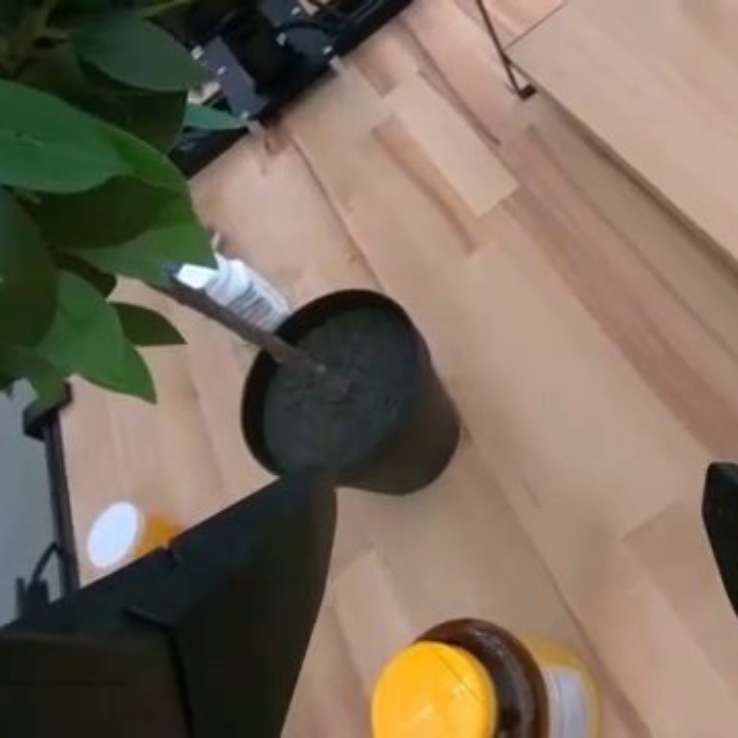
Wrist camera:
> Straight-line distance from the fingertips of the gripper to the yellow cap at (435, 698): greater than 0.1 metres?
(A) No
(B) Yes
(B) Yes
> Which lateral direction decreases the gripper's distance from the black plant pot at (353, 329)?
(A) left
(B) right
(A) left
> If the robot picked up the yellow cap at (435, 698) and carried it to the black plant pot at (353, 329), would that object end up farther from the camera or closer to it than where it started?
(A) closer
(B) farther
(B) farther
